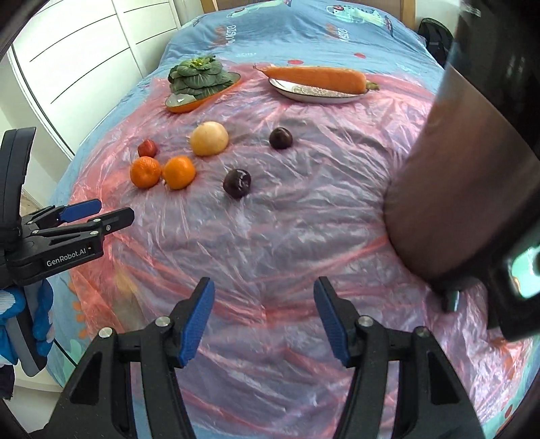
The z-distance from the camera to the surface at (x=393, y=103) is twenty-three centimetres.
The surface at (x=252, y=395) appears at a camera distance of twelve centimetres.
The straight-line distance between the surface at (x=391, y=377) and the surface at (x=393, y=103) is thirty-four centimetres.
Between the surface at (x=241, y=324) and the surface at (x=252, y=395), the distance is six centimetres.
